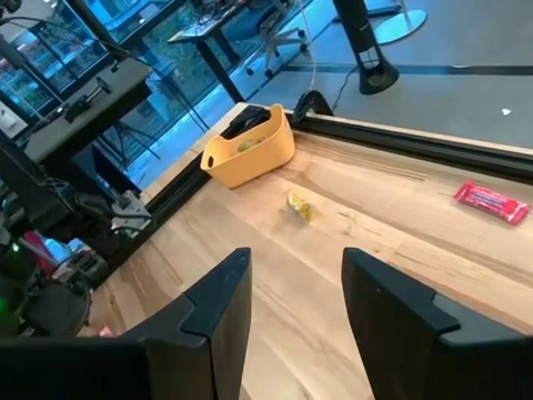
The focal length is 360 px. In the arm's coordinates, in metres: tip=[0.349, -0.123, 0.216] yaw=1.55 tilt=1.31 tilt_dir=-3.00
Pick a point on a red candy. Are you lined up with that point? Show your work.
Red candy: pixel (474, 195)
Where the gripper would land if lowered straight down: below the image
Error right in the image: about 0.098 m
Error up in the image: about 0.209 m
Image right, in the arm's axes = (cos(yaw), sin(yaw)) = (cos(1.55), sin(1.55)) = (0.021, 1.000)
Image up, in the arm's axes = (-sin(yaw), cos(yaw)) = (-1.000, 0.021)
Move = error right * image right + error up * image up = 0.098 * (0.021, 1.000) + 0.209 * (-1.000, 0.021) = (-0.207, 0.102) m
New position = tip + move = (0.349, -0.123) + (-0.207, 0.102) = (0.142, -0.021) m
Distance to move = sqrt((-0.207)^2 + 0.102^2) = 0.231 m
Lined up (within 0.02 m)? 0.231 >= 0.02, so no
